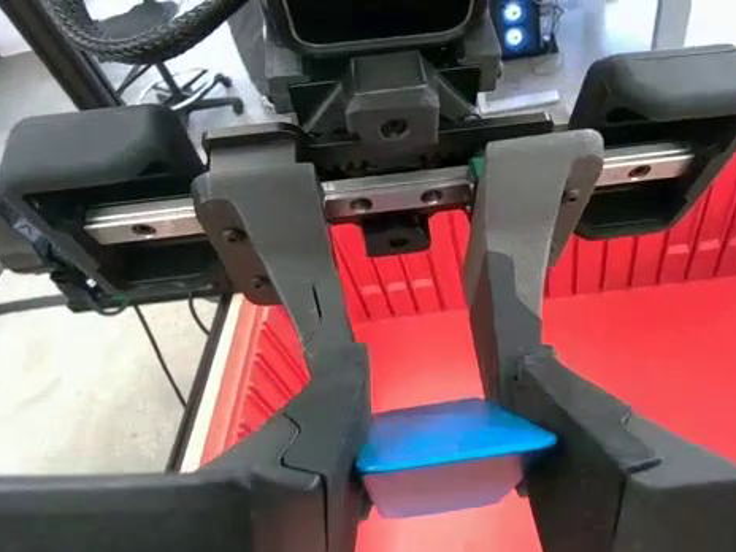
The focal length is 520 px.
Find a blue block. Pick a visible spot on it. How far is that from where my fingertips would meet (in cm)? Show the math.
Where the fingertips would meet: at (451, 372), depth ≈ 10.9 cm
Blue block: at (446, 451), depth ≈ 7.8 cm
Ahead = object depth - fingertip depth = 7.8 - 10.9 = -3.1 cm
Right of the fingertips ≈ -0.4 cm
Down from the fingertips ≈ 0.7 cm
Straight-line distance = √(ahead² + right² + down²) = √((-3.1)² + (-0.4)² + 0.7²) = 3.2 cm
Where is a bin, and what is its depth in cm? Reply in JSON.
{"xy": [728, 318], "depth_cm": 55.5}
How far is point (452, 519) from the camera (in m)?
0.50
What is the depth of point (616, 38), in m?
2.52
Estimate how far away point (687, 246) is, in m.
0.56
